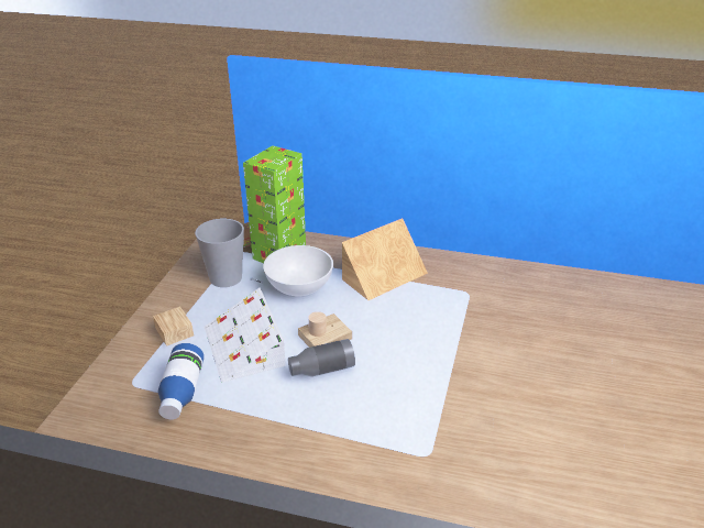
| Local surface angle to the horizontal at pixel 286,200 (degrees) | 90 |
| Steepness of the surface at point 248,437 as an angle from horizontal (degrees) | 0 |
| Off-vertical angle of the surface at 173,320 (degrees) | 90 |
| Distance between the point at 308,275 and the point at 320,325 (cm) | 19.6 |
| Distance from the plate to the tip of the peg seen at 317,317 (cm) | 3.0 |
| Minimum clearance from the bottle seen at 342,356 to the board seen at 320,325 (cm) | 1.3 |
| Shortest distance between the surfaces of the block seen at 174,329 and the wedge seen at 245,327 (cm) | 2.0 |
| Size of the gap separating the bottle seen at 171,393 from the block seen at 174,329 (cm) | 5.4 |
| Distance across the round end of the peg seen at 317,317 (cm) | 2.9 |
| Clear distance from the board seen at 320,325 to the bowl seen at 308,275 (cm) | 6.3 |
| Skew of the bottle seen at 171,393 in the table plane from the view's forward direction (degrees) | 0 |
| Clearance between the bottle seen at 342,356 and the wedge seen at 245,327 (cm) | 1.3 |
